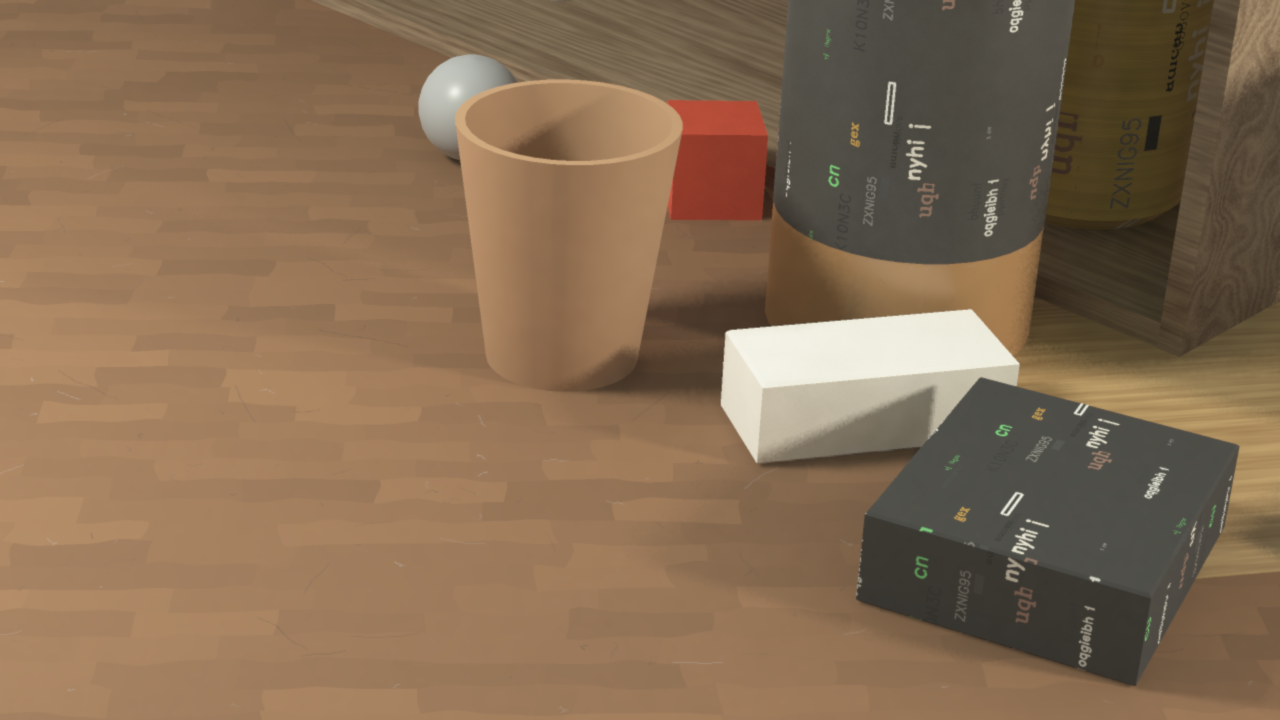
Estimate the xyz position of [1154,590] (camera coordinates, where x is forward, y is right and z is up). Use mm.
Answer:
(578, 129, -58)

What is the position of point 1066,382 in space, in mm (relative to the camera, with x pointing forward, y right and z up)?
(735, 135, -7)

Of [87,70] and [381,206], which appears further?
[87,70]

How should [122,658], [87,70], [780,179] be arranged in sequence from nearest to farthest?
[122,658] → [780,179] → [87,70]

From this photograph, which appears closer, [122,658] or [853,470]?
[122,658]

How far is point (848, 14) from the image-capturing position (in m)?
0.69

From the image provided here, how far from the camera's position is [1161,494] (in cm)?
61.9

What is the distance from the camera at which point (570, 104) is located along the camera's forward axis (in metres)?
0.73

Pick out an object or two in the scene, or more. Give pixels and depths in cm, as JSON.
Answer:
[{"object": "block", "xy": [719, 161], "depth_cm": 82.4}, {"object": "box", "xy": [1049, 528], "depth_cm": 60.1}]

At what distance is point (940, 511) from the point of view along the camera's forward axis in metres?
0.61

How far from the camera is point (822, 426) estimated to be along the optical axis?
67.9cm

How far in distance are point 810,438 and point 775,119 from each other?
0.817ft

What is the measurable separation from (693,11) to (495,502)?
40.7cm

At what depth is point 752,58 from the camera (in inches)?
37.75

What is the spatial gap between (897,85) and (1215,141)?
107 mm

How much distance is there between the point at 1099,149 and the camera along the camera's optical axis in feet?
2.62

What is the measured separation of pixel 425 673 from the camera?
1.907ft
